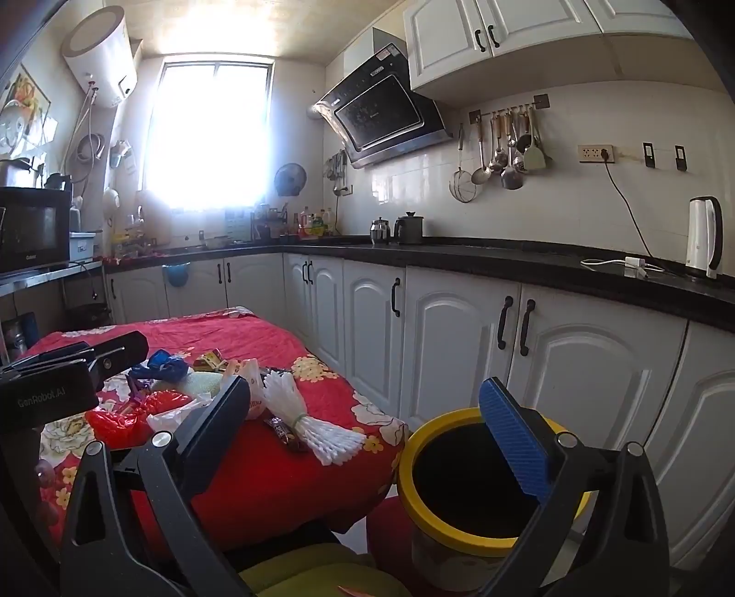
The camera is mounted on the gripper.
Question: quick q: point (240,373) farther from cam than point (212,143)? Format: JSON
Answer: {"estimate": false}

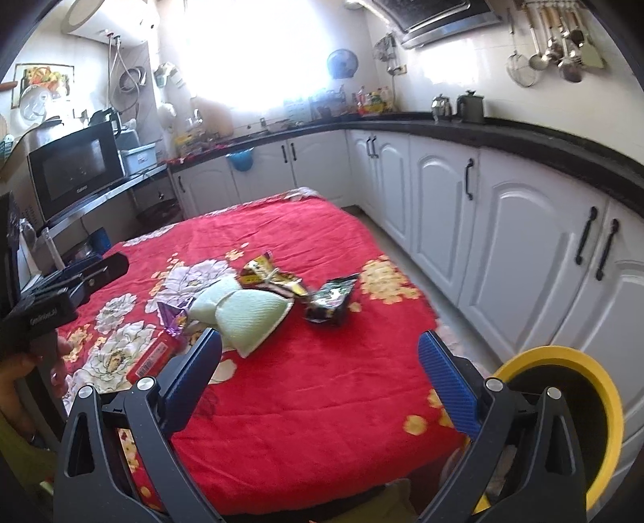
Question: quick q: point (312,411) farther from cam than point (158,205)? Format: JSON
Answer: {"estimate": false}

